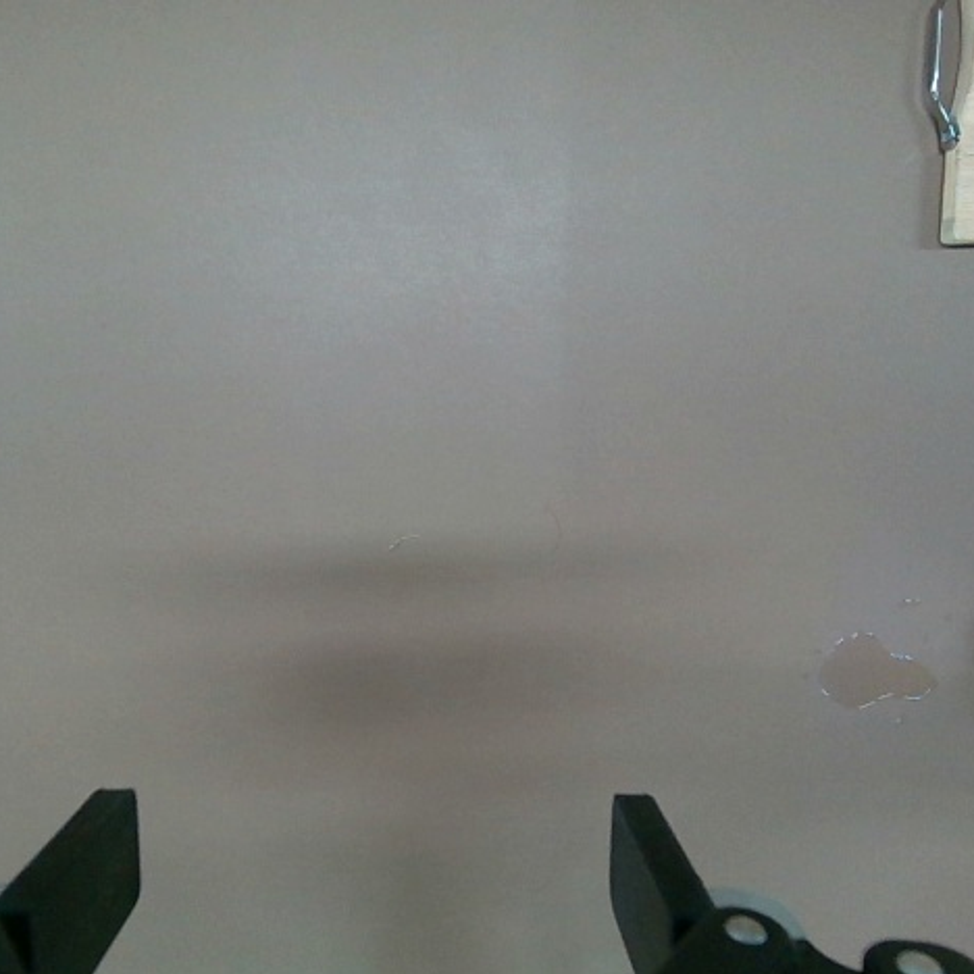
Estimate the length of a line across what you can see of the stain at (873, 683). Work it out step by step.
True size ~ 4.6 cm
Edges: (859, 708), (891, 655)
Apparent size = sqrt((891 - 859)**2 + (708 - 655)**2) = 62 px
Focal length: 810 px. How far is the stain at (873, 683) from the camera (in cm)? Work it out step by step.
Depth = focal length * true size / apparent size = 810 * 4.6 / 62 = 60.1 cm
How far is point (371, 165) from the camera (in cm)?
54.0
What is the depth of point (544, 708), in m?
0.601
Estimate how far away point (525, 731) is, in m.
0.604
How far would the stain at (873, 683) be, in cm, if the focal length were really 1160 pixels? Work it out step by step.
Depth = focal length * true size / apparent size = 1160 * 4.6 / 62 = 86.1 cm
